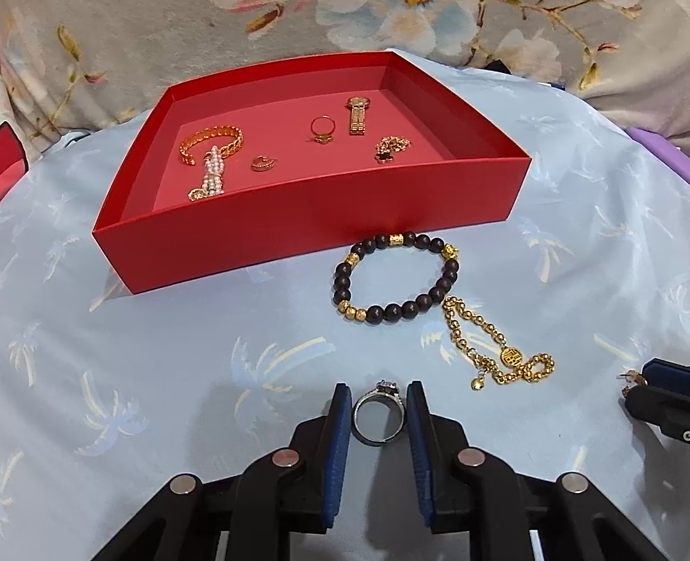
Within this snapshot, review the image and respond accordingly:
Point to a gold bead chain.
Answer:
[495,351]

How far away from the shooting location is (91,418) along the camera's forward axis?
0.12m

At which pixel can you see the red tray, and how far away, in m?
(322, 209), 0.165 m

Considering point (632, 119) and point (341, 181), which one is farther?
point (632, 119)

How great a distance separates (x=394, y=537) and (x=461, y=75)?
0.49m

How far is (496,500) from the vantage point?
56mm

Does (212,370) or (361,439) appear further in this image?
(212,370)

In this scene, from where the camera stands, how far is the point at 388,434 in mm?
117

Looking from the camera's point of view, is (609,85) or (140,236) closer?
(140,236)

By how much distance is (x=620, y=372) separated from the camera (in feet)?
0.41

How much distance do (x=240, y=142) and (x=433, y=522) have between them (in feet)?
0.94

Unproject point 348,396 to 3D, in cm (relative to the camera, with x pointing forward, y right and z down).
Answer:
(11.6, 0.1, 4.1)

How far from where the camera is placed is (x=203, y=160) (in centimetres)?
26.0

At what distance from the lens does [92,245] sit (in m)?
0.21

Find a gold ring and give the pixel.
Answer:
[323, 128]

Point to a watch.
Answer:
[358,114]

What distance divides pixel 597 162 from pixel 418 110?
0.21 metres

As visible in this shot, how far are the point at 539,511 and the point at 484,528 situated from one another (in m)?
0.02

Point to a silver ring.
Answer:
(376, 422)

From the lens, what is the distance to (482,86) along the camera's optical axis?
0.35 meters

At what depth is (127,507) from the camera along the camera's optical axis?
0.09 m

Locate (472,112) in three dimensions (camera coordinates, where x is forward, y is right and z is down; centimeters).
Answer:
(21.4, 8.8, -12.3)

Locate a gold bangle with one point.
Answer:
(210, 143)
